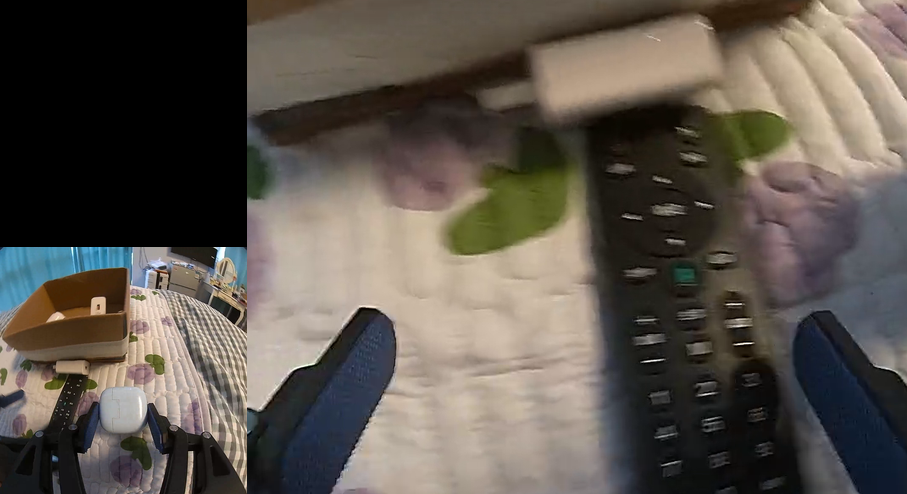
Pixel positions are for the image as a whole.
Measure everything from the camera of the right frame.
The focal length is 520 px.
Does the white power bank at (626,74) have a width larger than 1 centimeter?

Yes.

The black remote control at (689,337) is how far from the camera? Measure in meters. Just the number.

0.127

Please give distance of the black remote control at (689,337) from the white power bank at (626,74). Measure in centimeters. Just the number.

7.2

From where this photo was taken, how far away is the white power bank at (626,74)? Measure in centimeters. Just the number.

14.2

